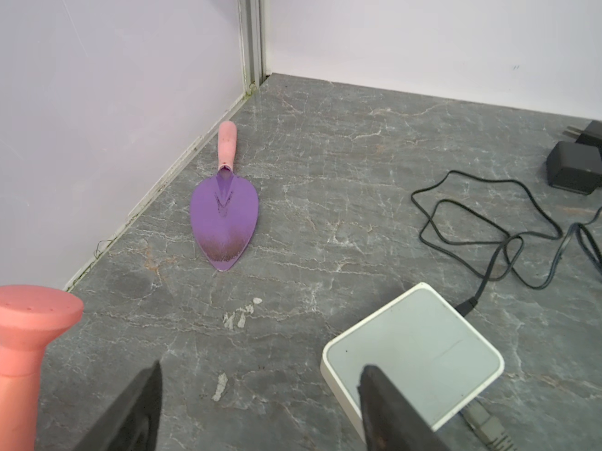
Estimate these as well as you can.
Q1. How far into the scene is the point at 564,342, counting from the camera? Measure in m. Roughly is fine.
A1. around 0.27m

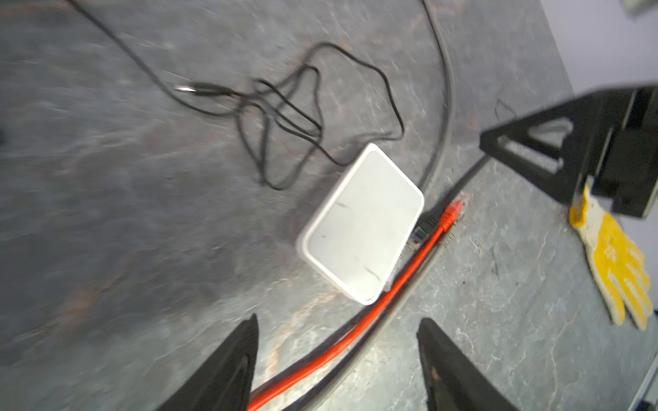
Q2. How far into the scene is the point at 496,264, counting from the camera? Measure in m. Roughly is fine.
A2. around 0.26m

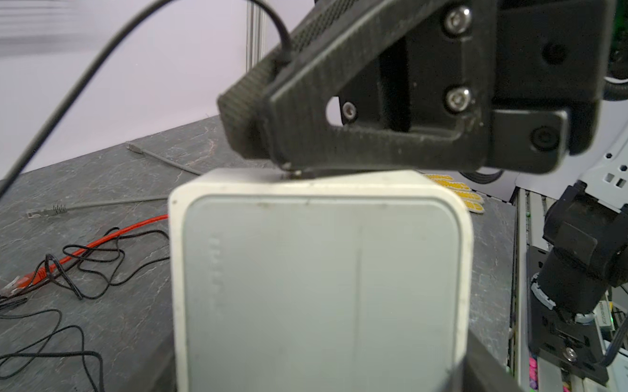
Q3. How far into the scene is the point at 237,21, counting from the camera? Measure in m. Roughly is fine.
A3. around 0.81m

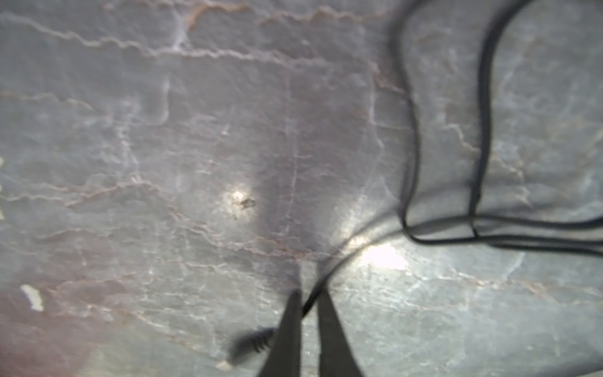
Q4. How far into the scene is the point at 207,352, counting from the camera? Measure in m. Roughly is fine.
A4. around 0.12m

